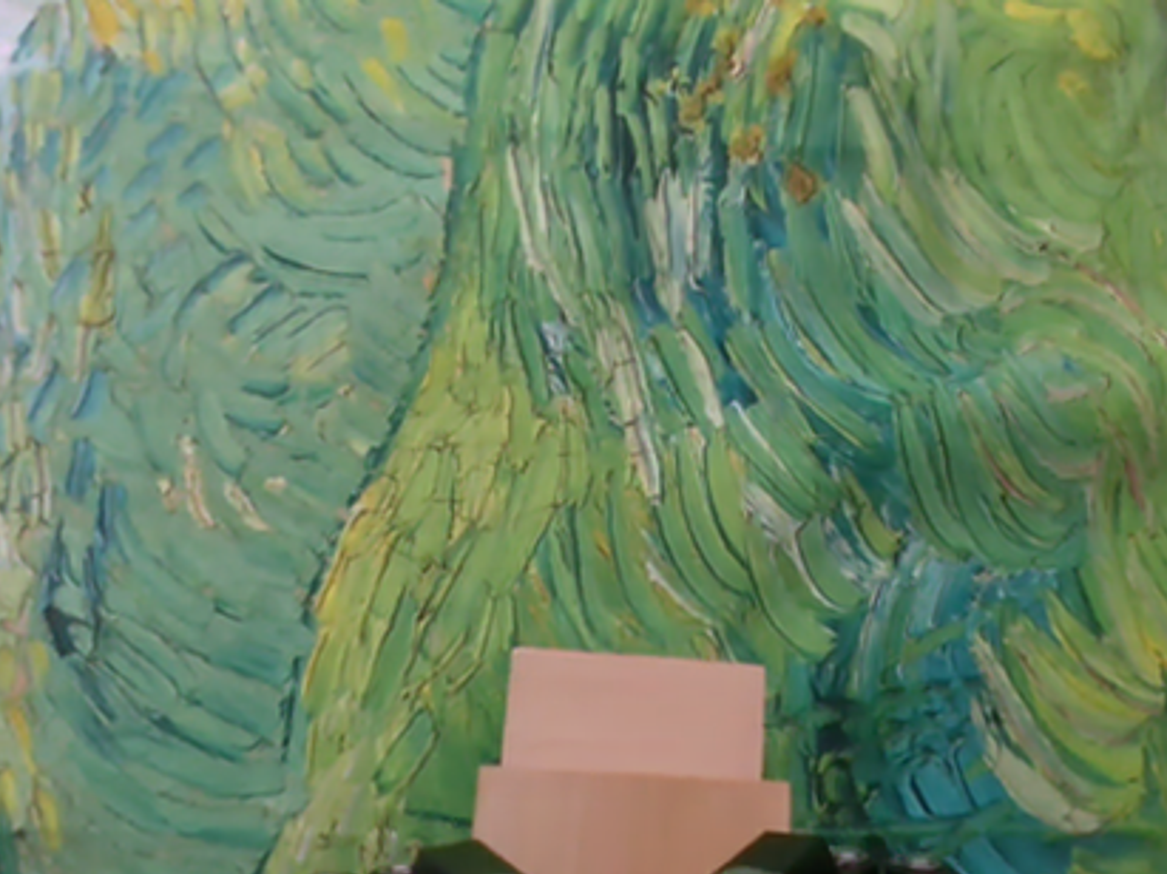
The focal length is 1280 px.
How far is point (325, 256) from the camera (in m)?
0.384
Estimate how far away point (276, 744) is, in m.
0.344
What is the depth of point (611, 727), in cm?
29.4
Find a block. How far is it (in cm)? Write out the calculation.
Location: (614, 713)
Opposite edges: (505, 708), (763, 721)
Apparent size = √((763 − 505)² + (721 − 708)²) = 258 px
True size ≈ 6.0 cm
Depth = focal length × true size / apparent size = 1280 × 6.0 / 258 = 29.8 cm
